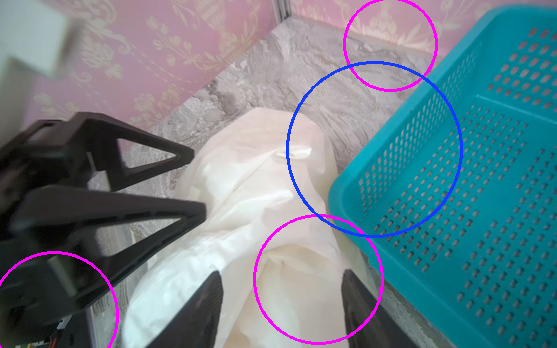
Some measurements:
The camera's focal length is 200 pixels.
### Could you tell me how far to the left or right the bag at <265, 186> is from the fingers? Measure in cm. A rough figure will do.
1 centimetre left

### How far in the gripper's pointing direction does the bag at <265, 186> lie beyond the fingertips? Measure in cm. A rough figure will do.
approximately 6 centimetres

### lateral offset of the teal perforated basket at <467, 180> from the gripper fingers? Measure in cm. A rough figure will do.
25 centimetres right

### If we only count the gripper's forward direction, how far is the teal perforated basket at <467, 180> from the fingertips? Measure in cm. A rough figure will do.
approximately 16 centimetres

